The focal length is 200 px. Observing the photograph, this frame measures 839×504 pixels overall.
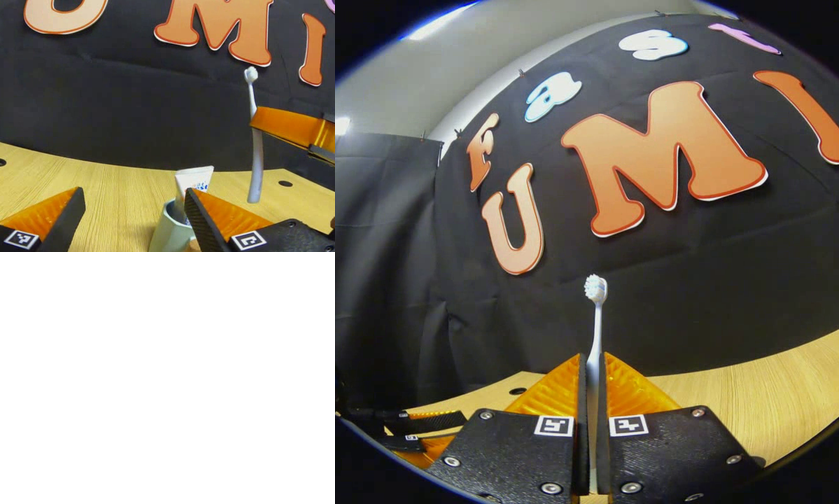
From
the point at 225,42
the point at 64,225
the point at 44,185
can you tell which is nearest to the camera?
the point at 64,225

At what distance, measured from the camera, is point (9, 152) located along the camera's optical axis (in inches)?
17.46

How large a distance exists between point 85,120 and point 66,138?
0.296ft

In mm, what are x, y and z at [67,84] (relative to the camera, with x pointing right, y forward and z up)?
(-273, 476, 126)

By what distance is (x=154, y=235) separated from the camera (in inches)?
9.78

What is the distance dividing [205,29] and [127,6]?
23.0 cm

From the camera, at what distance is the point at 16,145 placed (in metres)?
0.498

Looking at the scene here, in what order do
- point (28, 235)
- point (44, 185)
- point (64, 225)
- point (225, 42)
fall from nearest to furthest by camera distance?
point (28, 235)
point (64, 225)
point (44, 185)
point (225, 42)

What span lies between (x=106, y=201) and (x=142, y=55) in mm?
420

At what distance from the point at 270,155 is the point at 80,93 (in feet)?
2.343

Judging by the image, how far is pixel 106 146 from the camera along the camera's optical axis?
55.3 cm

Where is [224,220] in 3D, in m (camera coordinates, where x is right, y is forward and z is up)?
(0.036, 0.103, -0.065)

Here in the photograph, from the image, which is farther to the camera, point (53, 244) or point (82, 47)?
point (82, 47)

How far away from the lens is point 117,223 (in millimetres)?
320

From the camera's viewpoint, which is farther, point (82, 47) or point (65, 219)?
point (82, 47)

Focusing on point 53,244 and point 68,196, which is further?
point 68,196

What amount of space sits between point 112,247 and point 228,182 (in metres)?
0.428

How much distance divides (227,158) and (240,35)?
1.466 ft

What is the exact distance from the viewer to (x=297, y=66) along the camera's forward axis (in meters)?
0.583

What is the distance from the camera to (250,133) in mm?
632

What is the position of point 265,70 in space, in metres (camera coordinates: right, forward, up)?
(0.335, 0.571, 0.195)

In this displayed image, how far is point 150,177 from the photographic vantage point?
0.546 meters

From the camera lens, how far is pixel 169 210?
0.828 feet
